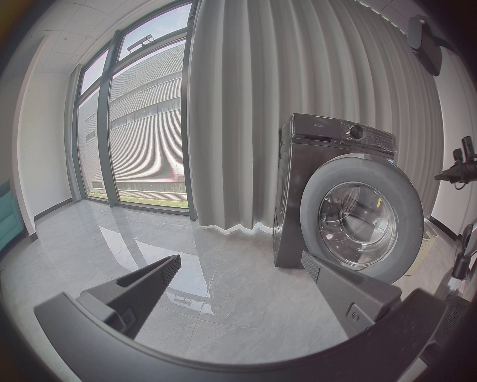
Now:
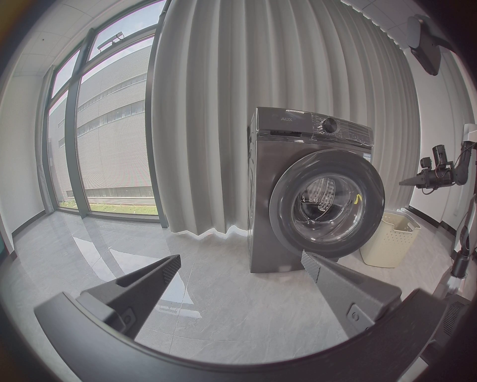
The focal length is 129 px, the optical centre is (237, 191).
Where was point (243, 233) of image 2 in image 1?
[268, 230]
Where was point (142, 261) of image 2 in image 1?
[172, 249]
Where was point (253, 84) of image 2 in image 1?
[284, 89]
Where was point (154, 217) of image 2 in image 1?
[184, 210]
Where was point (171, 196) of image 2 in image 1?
[203, 191]
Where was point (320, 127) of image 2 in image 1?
[348, 134]
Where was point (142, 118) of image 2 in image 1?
[174, 117]
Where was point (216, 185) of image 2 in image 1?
[246, 183]
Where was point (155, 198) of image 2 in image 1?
[187, 191]
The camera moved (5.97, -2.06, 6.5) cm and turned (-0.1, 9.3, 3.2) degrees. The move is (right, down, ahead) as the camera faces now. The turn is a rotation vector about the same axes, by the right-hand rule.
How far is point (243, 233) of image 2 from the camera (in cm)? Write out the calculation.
In image 1: (268, 230)
Lens distortion: small
With the camera's turn undone = (268, 230) rotated by (0.1, -9.3, -3.2) degrees = (249, 228)
Parallax in x = 249 - 243 = 6 px, too small to triangulate
Depth by eye ≈ 105.0 cm
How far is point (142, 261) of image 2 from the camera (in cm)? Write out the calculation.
In image 1: (172, 249)
Lens distortion: too large to triangulate
Depth by eye ≈ 70.1 cm
